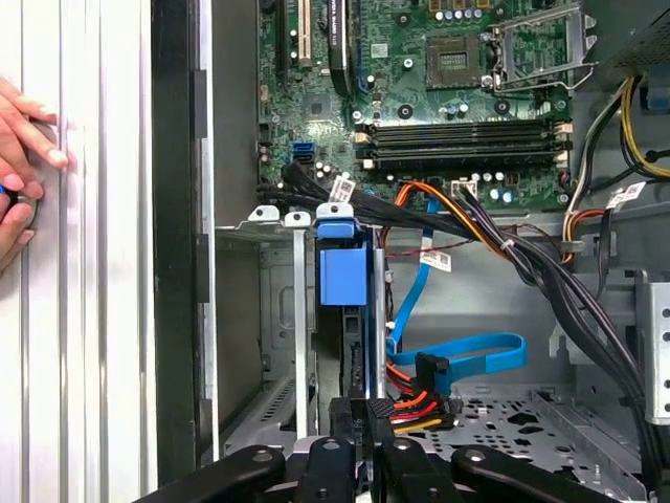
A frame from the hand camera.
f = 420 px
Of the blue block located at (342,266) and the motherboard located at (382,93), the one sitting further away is the motherboard.
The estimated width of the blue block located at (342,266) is 2 cm.
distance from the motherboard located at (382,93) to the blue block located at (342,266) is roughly 20 cm
